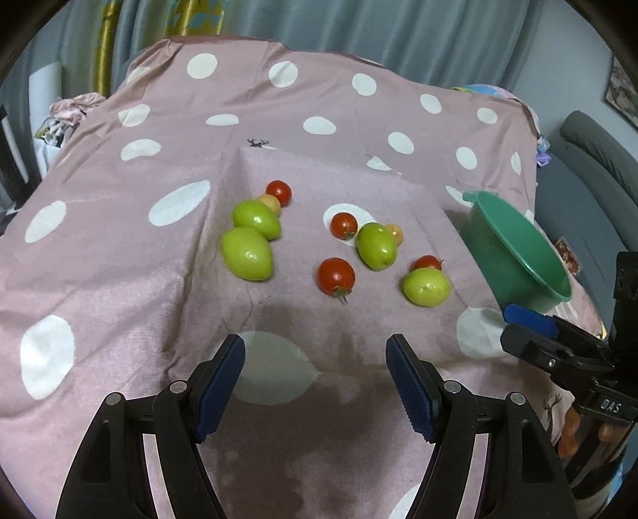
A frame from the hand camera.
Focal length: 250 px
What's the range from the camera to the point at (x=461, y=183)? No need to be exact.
49 centimetres
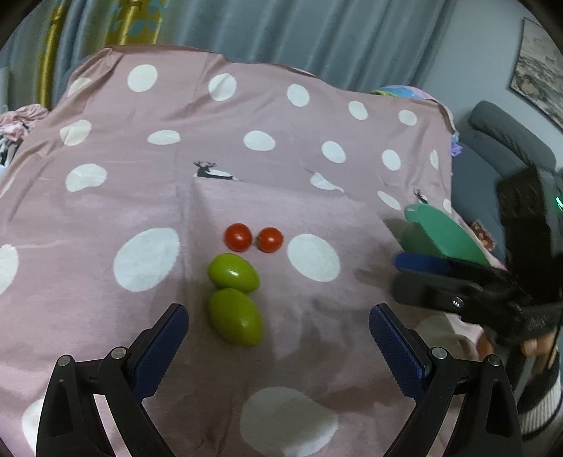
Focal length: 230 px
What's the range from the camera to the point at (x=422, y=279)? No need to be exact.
11 centimetres
